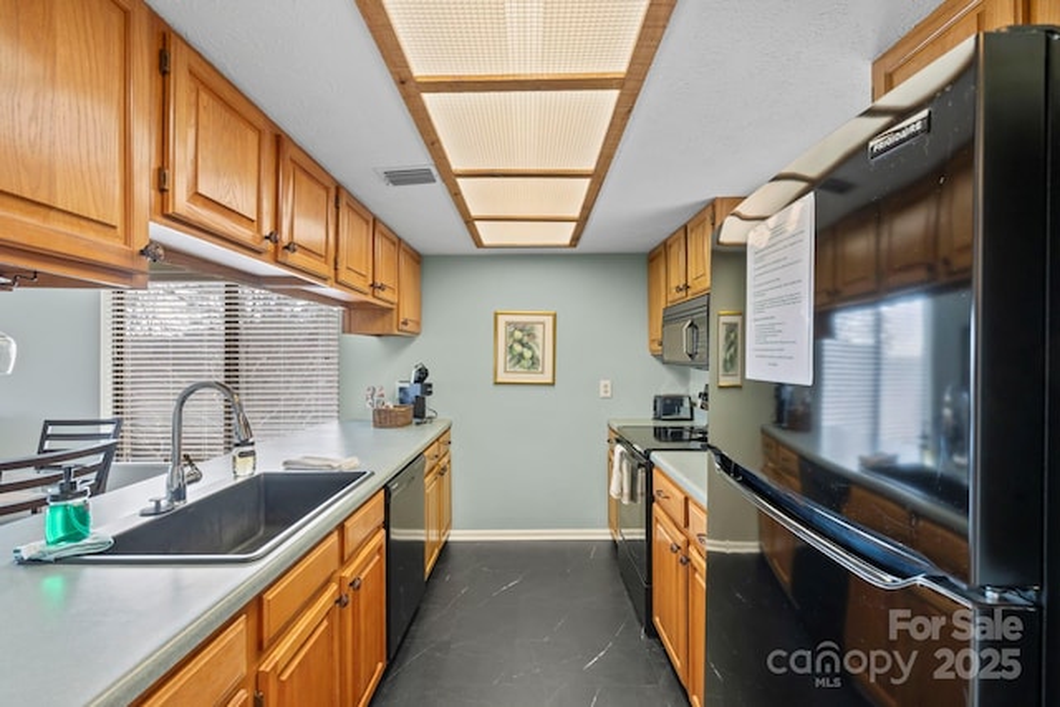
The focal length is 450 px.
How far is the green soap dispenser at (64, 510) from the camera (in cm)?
103.5
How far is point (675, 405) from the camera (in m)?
3.276
